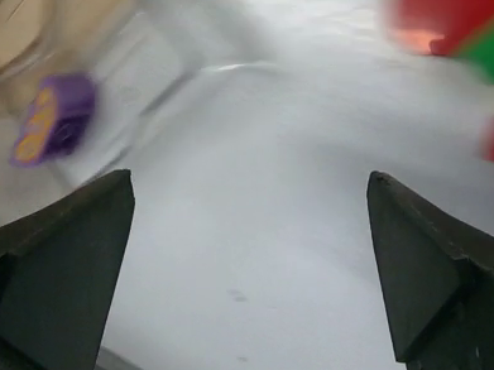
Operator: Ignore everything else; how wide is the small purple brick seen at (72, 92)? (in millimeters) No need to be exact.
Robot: For the small purple brick seen at (72, 92), the width is 36 mm.
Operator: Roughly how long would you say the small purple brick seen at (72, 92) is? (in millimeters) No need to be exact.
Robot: The longest side of the small purple brick seen at (72, 92) is approximately 57 mm.
